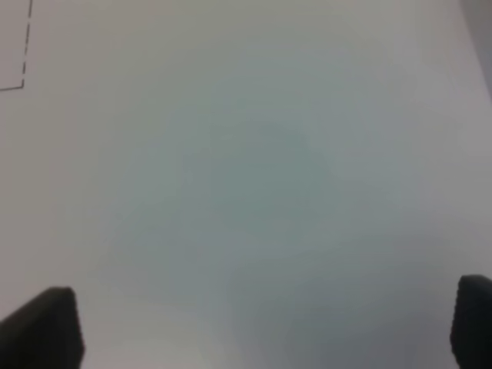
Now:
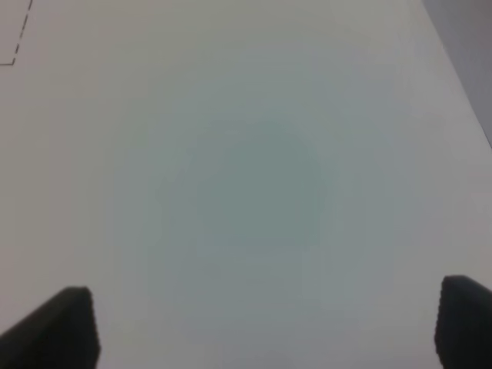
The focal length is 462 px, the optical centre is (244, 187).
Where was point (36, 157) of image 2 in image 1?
[61, 194]
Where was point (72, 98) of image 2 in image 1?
[86, 123]
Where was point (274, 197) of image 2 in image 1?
[292, 224]
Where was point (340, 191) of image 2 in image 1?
[357, 214]
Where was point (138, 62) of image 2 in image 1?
[147, 73]
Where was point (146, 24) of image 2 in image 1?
[150, 24]
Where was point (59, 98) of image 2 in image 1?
[74, 125]
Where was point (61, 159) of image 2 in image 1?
[85, 195]
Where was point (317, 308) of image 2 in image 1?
[335, 341]
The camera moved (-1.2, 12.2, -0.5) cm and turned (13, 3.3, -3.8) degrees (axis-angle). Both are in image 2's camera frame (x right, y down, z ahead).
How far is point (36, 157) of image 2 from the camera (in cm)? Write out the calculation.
In image 1: (61, 194)
Lens distortion: small
Corrected for the turn = (61, 194) rotated by (-13, -3.3, 3.8) degrees = (20, 289)
Shift in y = 289 − 157 = 132 px
Pixels from centre = 289 − 187 = 102 px
Depth = (focal length × move down − pixels from centre × move ahead) ÷ shift = (462 × 12.2 − 102 × (-0.5)) ÷ 132 = (5636.4 − (-51)) ÷ 132 = 5687.4 ÷ 132 = 43.1 cm
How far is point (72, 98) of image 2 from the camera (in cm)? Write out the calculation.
In image 1: (86, 123)
Lens distortion: small
Corrected for the turn = (86, 123) rotated by (-13, -3.3, 3.8) degrees = (58, 217)
Shift in y = 217 − 98 = 119 px
Pixels from centre = 217 − 187 = 30 px
Depth = (focal length × move down − pixels from centre × move ahead) ÷ shift = (462 × 12.2 − 30 × (-0.5)) ÷ 119 = (5636.4 − (-15)) ÷ 119 = 5651.4 ÷ 119 = 47.5 cm
